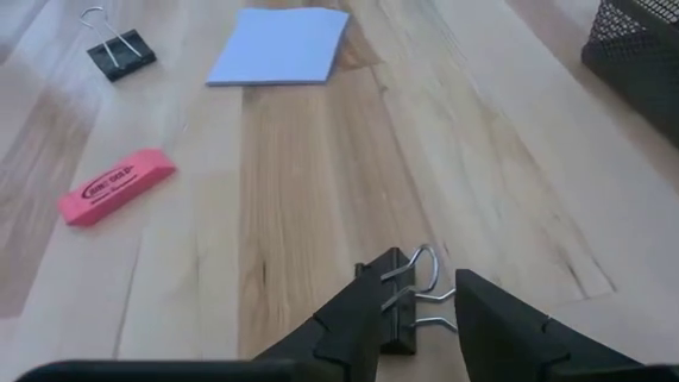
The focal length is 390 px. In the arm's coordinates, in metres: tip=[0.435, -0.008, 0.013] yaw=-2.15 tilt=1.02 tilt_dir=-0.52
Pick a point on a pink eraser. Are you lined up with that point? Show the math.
Pink eraser: at (144, 168)
Spot straight below the gripper: (420, 314)
Offset right in the image: about -0.126 m
Offset up in the image: about 0.076 m
Image right, in the arm's axes = (cos(yaw), sin(yaw)) = (cos(-2.15), sin(-2.15)) = (-0.547, -0.837)
Image up, in the arm's axes = (-sin(yaw), cos(yaw)) = (0.837, -0.547)
Move = offset right * image right + offset up * image up = -0.126 * (-0.547, -0.837) + 0.076 * (0.837, -0.547) = (0.133, 0.064) m
Target = tip + move = (0.435, -0.008) + (0.133, 0.064) = (0.568, 0.056) m
Length of the move = sqrt(0.133^2 + 0.064^2) = 0.148 m
Lined up (within 0.02 m)? 0.148 >= 0.02, so no
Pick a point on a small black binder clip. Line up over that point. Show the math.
Small black binder clip: at (123, 54)
Spot straight below the gripper: (420, 314)
Offset right in the image: about -0.181 m
Offset up in the image: about 0.179 m
Image right, in the arm's axes = (cos(yaw), sin(yaw)) = (cos(-2.15), sin(-2.15)) = (-0.547, -0.837)
Image up, in the arm's axes = (-sin(yaw), cos(yaw)) = (0.837, -0.547)
Move = offset right * image right + offset up * image up = -0.181 * (-0.547, -0.837) + 0.179 * (0.837, -0.547) = (0.249, 0.054) m
Target = tip + move = (0.435, -0.008) + (0.249, 0.054) = (0.684, 0.046) m
Length of the move = sqrt(0.249^2 + 0.054^2) = 0.255 m
Already lined up (within 0.02 m)? 0.255 >= 0.02, so no
